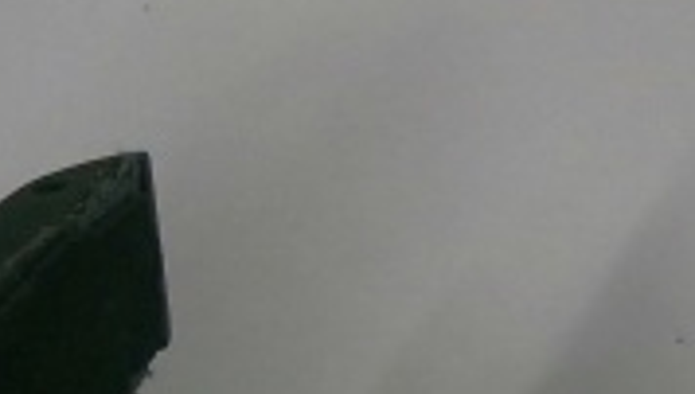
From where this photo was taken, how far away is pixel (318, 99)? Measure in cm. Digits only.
17.4
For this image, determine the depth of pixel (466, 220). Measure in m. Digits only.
0.161
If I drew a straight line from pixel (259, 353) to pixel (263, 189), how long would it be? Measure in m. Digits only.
0.031
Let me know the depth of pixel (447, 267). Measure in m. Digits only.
0.156
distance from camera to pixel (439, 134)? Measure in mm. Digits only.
170
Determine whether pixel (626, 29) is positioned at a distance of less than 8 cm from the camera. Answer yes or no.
no
